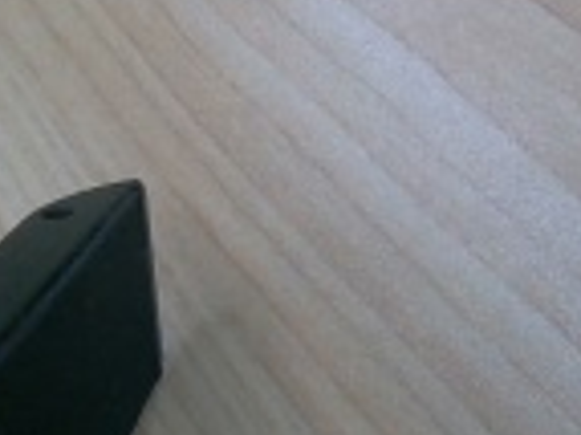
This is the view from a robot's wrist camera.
sensor-to-spot at pixel 38,95 distance: 13 centimeters
the spot at pixel 144,152 depth estimate: 12 centimeters
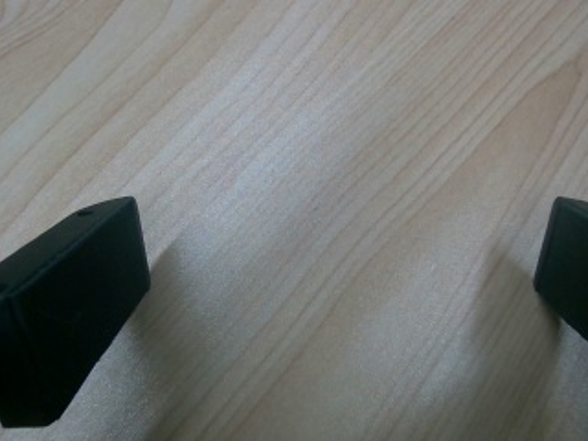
sensor-to-spot at pixel 427,131 distance: 11 centimeters
the spot at pixel 427,179 depth estimate: 10 centimeters
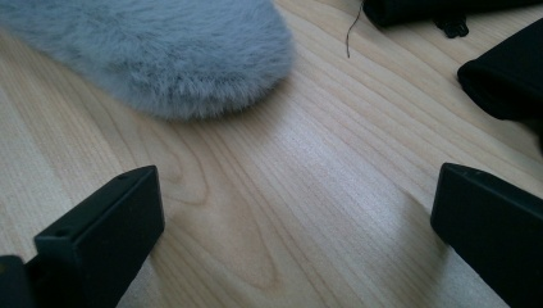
sensor-to-spot at pixel 379,42 distance: 14 centimeters
the spot at pixel 464,218 depth estimate: 7 centimeters
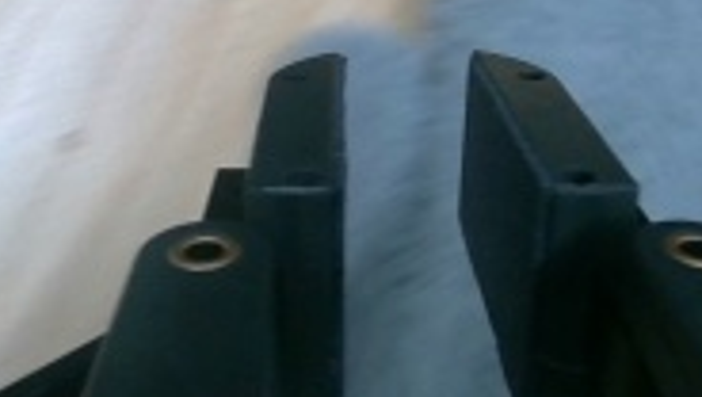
sensor-to-spot at pixel 455,28 distance: 15 centimeters
the spot at pixel 444,242 depth estimate: 14 centimeters
